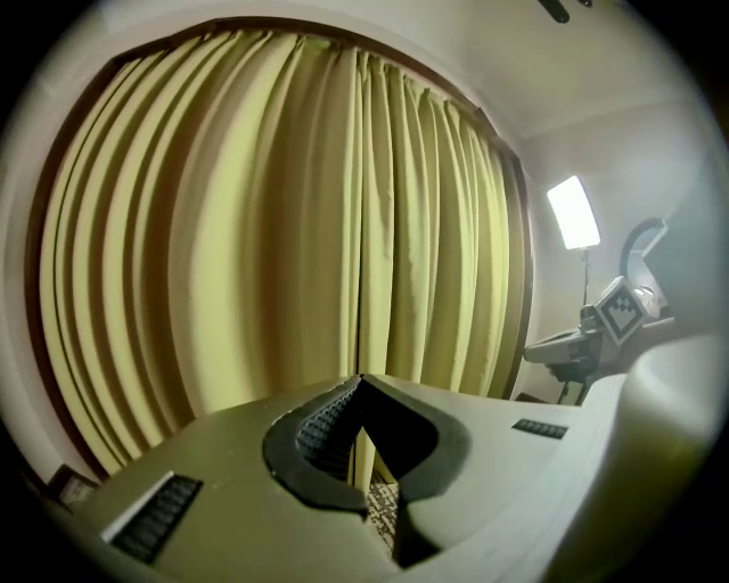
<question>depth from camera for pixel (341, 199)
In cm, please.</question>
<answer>45.3 centimeters</answer>
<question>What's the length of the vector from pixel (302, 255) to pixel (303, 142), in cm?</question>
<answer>36.6 centimeters</answer>
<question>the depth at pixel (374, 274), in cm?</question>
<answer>57.9 centimeters</answer>
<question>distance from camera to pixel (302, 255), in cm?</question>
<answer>45.9 centimeters</answer>
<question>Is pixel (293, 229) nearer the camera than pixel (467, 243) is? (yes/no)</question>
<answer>yes</answer>
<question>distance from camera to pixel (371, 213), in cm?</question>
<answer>56.0 centimeters</answer>
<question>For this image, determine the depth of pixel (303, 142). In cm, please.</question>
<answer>42.6 centimeters</answer>
